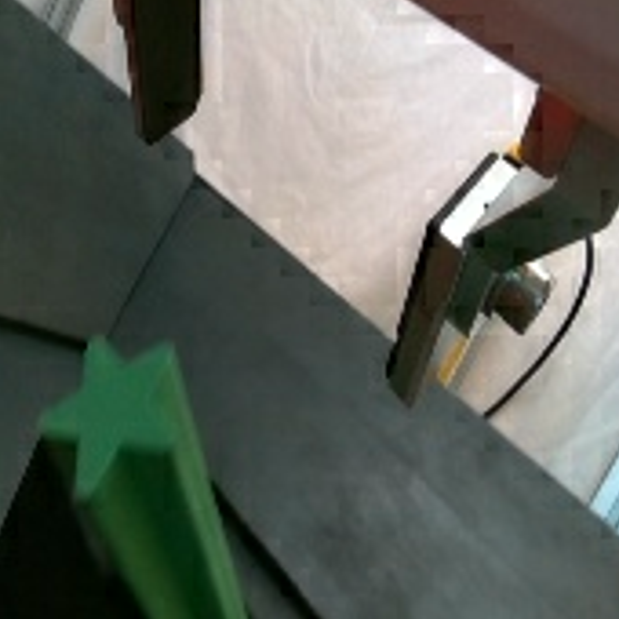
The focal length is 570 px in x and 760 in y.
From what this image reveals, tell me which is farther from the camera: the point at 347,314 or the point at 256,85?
the point at 256,85

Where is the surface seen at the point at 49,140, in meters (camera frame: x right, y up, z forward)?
(-0.216, 0.106, 0.455)

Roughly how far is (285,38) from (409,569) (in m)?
0.554

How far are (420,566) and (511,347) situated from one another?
246 millimetres

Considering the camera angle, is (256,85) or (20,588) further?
(256,85)

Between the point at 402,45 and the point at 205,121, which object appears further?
the point at 205,121

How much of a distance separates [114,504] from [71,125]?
41.9cm

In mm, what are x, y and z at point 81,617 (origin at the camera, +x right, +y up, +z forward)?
(-72, -73, 171)

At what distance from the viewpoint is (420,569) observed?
396 mm

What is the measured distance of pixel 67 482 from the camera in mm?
182

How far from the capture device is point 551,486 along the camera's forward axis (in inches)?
17.77

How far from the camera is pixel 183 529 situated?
0.477ft

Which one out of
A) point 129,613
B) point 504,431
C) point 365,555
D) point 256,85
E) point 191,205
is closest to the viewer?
point 129,613

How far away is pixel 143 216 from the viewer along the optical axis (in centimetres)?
55.4

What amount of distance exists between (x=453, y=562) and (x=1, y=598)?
0.304 meters

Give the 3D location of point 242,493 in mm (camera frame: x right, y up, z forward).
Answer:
(-50, -102, 415)

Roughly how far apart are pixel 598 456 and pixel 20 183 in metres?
0.522

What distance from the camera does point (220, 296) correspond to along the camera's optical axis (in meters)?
0.532

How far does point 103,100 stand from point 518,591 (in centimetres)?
46.1

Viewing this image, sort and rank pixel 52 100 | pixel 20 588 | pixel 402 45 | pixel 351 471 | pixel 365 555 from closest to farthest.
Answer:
pixel 20 588 < pixel 365 555 < pixel 351 471 < pixel 52 100 < pixel 402 45

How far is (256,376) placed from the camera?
18.94 inches

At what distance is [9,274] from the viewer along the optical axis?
0.402m

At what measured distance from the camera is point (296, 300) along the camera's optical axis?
539 millimetres
